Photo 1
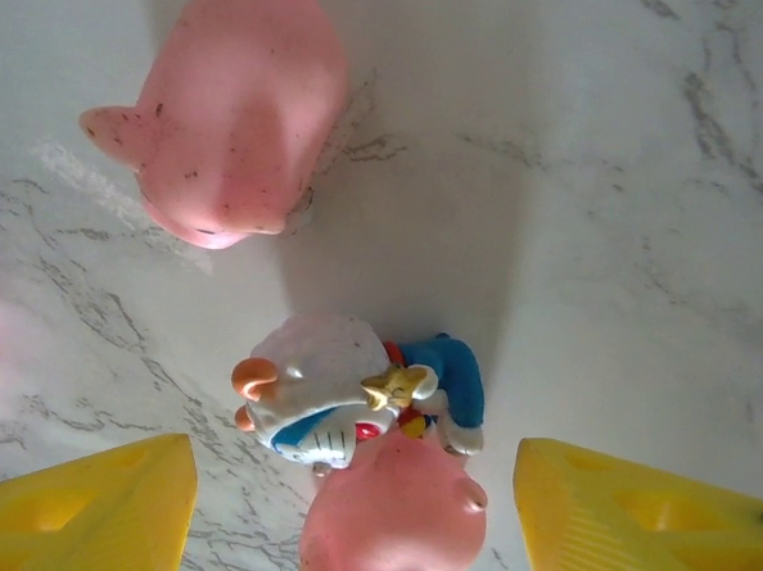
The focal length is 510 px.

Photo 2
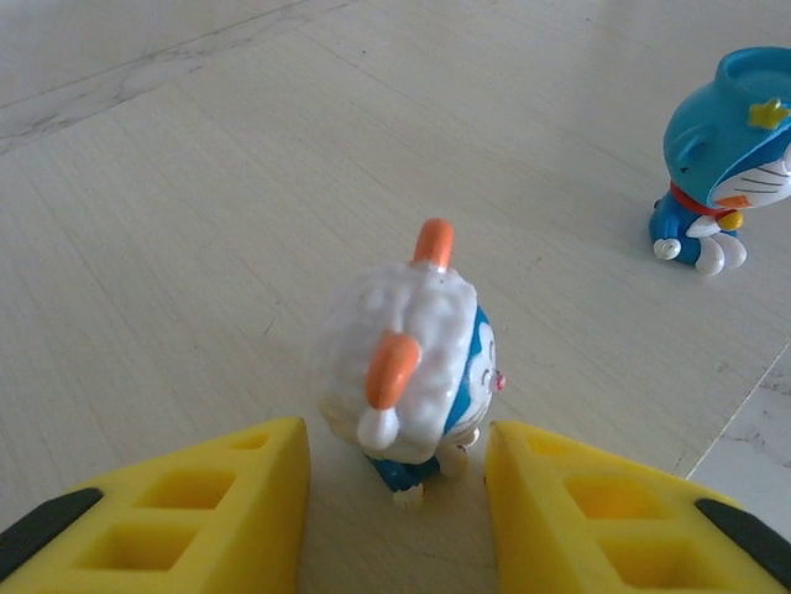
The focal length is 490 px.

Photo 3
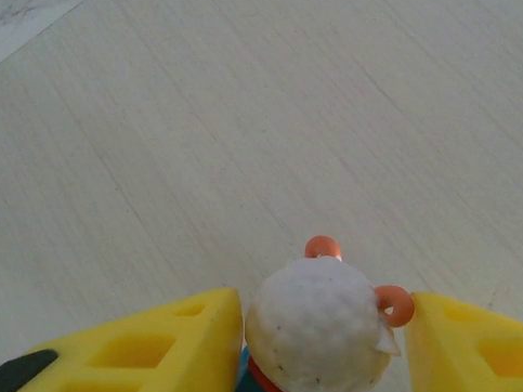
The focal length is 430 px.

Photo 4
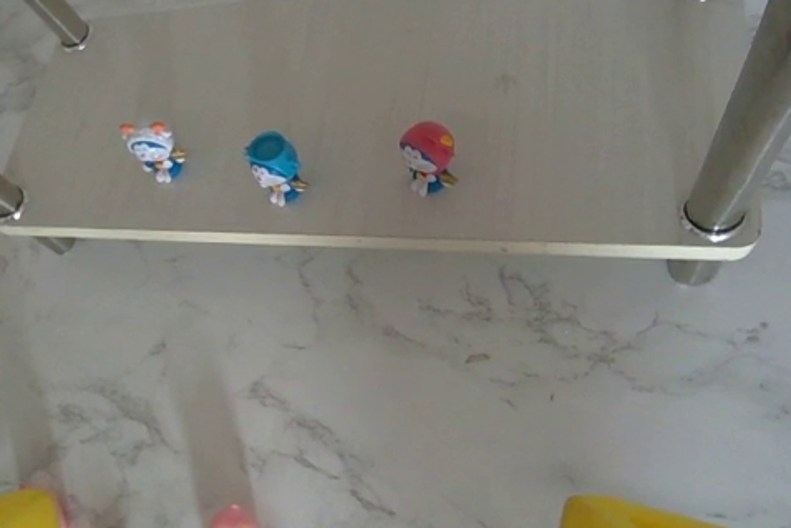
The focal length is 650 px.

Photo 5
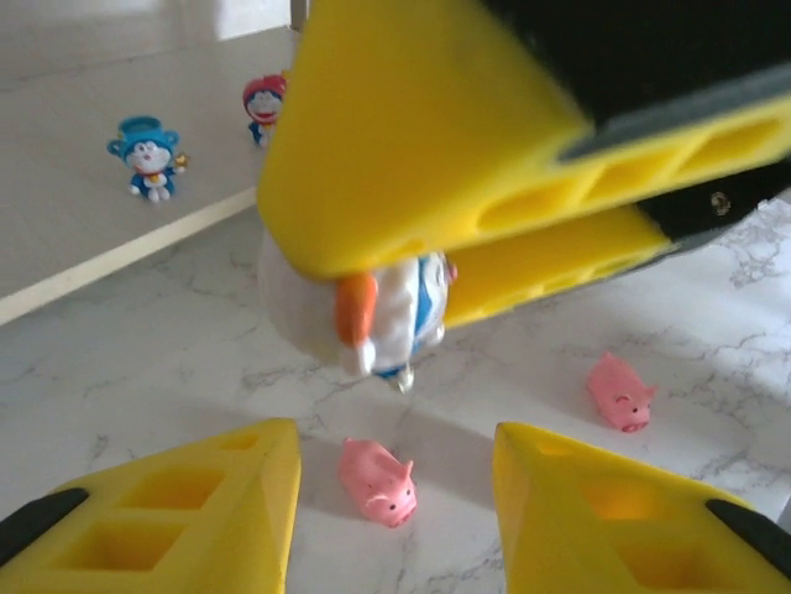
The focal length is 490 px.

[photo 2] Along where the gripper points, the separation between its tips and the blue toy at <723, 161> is 3 cm.
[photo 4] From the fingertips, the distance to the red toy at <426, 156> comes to 28 cm.
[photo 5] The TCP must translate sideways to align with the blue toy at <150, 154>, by 14 cm left.
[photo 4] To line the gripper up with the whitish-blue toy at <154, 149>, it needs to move 10 cm left.
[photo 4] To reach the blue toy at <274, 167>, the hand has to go left.
